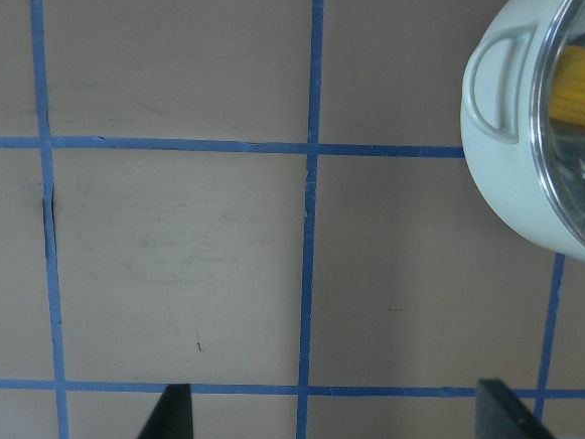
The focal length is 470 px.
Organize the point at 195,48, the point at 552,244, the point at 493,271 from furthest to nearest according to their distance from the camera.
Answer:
the point at 493,271 > the point at 195,48 > the point at 552,244

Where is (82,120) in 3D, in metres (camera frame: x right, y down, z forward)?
(-0.188, -0.089, 0.418)

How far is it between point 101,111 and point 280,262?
0.21m

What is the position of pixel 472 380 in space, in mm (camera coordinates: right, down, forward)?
(180, 161, 464)

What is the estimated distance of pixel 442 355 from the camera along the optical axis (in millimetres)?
459

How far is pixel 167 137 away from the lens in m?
0.42

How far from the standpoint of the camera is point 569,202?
29.8 cm

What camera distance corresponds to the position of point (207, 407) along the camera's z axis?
46.7 cm

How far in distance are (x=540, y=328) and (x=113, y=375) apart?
1.389 feet

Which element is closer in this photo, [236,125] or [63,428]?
[236,125]

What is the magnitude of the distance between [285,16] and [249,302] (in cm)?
26.2

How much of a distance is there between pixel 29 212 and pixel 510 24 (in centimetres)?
42.9

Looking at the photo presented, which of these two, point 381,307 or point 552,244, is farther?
point 381,307

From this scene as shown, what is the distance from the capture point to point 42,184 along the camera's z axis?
42.7 cm

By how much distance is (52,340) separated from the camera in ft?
1.49

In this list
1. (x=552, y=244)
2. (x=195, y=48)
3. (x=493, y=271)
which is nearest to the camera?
(x=552, y=244)

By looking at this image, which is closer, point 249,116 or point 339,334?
point 249,116

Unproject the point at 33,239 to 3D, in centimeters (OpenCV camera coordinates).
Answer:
(-24.2, 1.8, 43.6)

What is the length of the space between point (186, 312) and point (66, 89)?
23.0 cm

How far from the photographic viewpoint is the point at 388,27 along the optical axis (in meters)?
0.41

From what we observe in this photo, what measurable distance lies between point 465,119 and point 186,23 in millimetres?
249

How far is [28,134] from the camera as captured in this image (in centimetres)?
42.0

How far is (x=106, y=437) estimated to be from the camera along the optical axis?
1.550 ft
